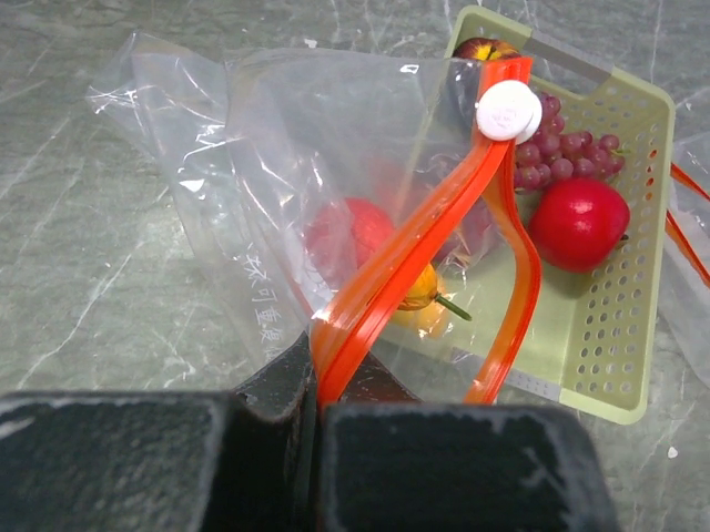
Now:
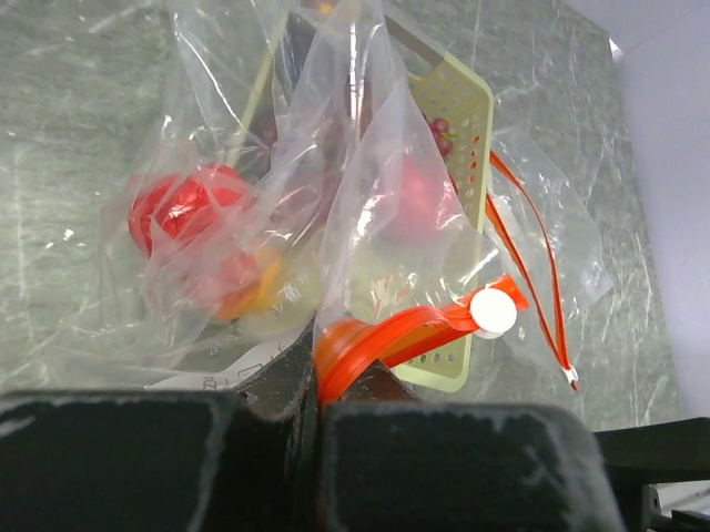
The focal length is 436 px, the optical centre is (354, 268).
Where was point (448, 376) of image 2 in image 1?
[623, 407]
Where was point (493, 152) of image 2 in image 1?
[675, 165]
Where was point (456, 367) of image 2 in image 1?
[632, 399]
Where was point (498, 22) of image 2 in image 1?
[687, 17]
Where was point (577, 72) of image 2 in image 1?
out of view
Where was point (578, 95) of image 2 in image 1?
out of view
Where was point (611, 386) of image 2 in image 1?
out of view
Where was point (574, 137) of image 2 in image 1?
out of view
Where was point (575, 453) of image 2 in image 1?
on the gripper
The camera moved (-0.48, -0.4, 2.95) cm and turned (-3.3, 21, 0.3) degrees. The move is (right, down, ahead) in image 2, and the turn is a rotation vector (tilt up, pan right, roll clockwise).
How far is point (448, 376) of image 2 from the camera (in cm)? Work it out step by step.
Same point in image 1: (623, 407)
Lens distortion: small
With the camera's turn undone = (623, 407) rotated by (3.3, -21, -0.3) degrees = (434, 362)
Parallax in x = 434 - 448 = -14 px
Pixels from centre = 434 - 354 = 80 px
Depth = (focal length * move right - pixels from centre * move ahead) / parallax = (436 * (-0.48) - 80 * 2.95) / (-14) = (-209.28 - 236) / (-14) = -445.28 / (-14) = 31.8 cm
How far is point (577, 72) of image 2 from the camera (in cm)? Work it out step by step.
Same point in image 1: out of view, so can't triangulate
Depth by eye ~ 69.7 cm
